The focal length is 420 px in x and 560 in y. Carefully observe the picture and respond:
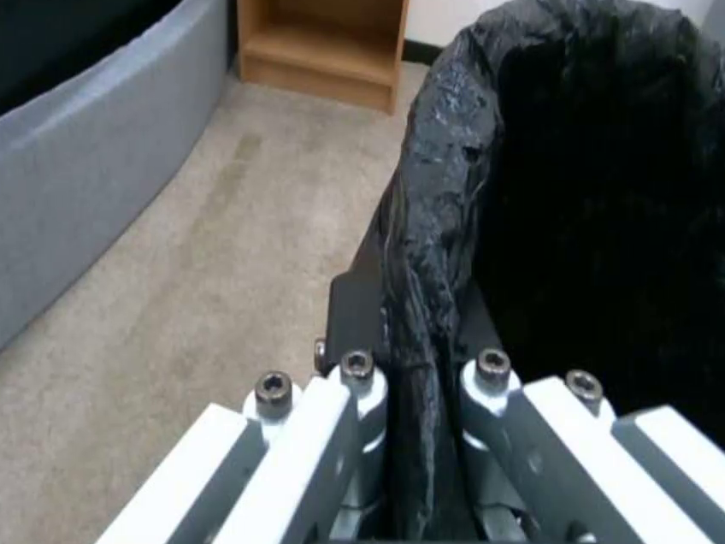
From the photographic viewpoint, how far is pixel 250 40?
104.2 cm

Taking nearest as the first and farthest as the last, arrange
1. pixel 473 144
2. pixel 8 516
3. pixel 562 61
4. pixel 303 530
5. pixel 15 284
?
1. pixel 303 530
2. pixel 473 144
3. pixel 562 61
4. pixel 8 516
5. pixel 15 284

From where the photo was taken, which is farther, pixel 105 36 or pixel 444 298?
pixel 105 36

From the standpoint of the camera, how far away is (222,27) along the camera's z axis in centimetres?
95.4

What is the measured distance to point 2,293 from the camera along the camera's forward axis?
0.499 m

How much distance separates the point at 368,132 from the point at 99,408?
69.2cm

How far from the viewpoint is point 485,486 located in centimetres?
8.8

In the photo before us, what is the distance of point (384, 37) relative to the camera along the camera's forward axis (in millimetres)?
1199

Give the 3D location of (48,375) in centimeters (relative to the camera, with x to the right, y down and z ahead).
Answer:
(-38.8, 9.6, 50.6)

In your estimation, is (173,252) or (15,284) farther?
(173,252)

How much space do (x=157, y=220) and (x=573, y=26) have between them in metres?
0.701

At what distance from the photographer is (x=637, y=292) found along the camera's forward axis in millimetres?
215

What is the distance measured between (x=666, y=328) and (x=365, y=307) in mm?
190

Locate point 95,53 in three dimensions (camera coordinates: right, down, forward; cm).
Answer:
(-39.4, -24.2, 60.3)

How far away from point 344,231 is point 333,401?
0.676m

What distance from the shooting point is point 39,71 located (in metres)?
0.521

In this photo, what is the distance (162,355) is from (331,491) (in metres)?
0.541

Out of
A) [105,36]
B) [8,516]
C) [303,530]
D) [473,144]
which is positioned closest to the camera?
[303,530]

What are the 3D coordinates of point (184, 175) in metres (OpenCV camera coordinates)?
(-0.339, -0.137, 0.785)

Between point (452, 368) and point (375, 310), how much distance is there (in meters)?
0.024

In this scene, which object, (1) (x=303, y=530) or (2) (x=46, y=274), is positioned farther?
(2) (x=46, y=274)

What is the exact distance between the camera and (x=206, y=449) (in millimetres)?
74

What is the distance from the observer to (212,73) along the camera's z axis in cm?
91.1
